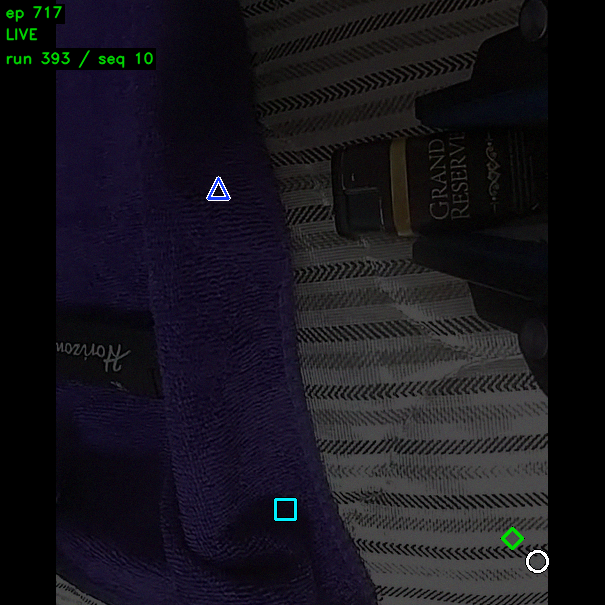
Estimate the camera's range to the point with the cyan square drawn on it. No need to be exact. About 14 cm.
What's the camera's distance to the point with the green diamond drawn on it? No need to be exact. About 13 cm.
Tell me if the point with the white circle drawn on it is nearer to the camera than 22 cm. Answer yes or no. Yes.
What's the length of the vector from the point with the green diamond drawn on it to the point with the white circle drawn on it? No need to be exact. About 1 cm.
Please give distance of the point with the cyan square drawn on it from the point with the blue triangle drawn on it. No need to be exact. About 9 cm.
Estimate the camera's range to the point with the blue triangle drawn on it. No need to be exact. About 13 cm.
